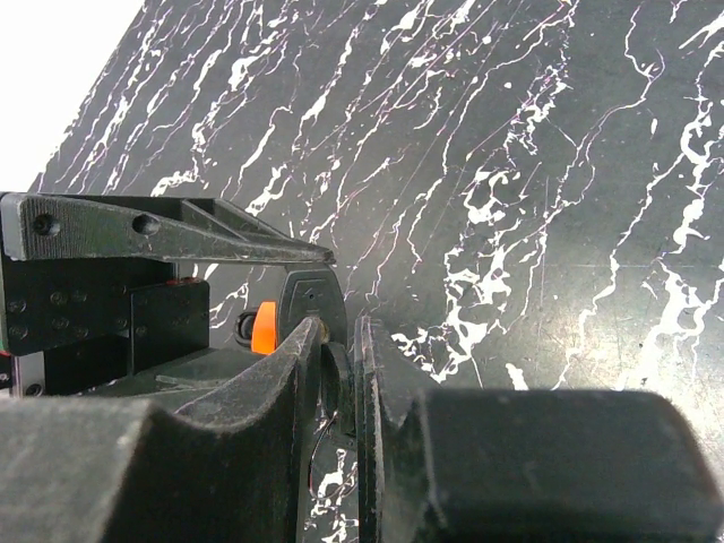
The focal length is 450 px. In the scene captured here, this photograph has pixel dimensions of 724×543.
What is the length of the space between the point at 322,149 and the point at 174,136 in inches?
7.96

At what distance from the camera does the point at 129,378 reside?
203 mm

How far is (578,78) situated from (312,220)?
8.72 inches

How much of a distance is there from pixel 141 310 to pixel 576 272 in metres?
0.24

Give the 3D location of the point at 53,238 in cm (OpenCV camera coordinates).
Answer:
(-11.1, -1.3, 15.8)

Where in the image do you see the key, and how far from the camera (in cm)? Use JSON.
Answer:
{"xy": [337, 390], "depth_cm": 13.8}

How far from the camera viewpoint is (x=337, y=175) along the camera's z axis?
1.223ft

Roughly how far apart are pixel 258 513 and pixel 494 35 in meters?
0.38

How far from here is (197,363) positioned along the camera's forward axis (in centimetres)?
21.9

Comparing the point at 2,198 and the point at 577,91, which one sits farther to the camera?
the point at 577,91

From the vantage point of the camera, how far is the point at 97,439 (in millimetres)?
31

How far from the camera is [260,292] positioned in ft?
1.23

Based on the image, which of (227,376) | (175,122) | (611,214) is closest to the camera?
(227,376)

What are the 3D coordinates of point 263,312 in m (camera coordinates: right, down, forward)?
(-0.076, 0.028, 0.341)

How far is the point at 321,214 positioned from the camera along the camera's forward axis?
36.8 cm

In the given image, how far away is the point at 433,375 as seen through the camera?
0.29m

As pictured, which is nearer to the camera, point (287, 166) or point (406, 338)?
point (406, 338)

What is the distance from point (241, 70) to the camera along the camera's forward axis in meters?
0.47
